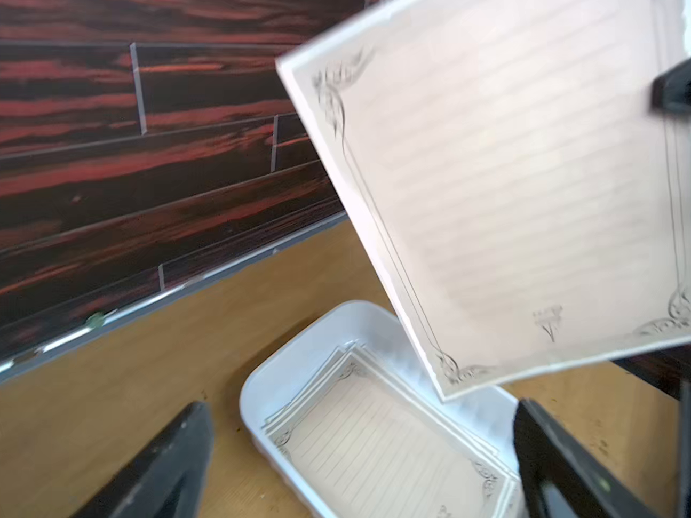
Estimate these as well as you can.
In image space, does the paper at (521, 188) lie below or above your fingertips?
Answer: Above
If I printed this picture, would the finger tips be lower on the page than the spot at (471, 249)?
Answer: Yes
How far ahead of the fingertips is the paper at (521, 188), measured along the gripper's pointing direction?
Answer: Roughly 137mm
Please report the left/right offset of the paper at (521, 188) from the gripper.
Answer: Right: 101mm
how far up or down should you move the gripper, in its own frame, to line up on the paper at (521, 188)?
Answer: Up: 3mm
